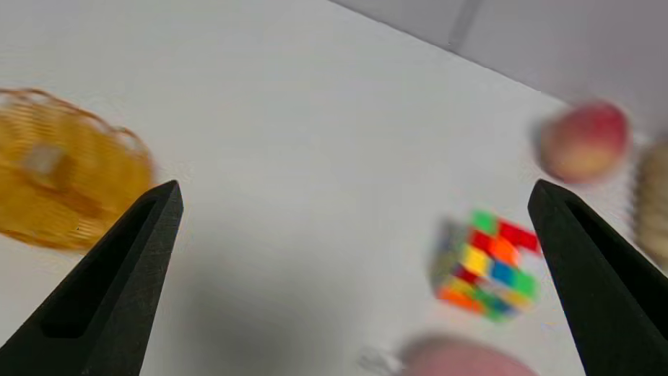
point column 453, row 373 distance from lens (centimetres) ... 28
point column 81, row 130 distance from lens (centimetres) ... 38
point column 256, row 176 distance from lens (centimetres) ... 43
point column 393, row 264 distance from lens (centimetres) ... 40
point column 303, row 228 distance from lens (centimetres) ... 41
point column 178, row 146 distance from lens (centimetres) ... 44
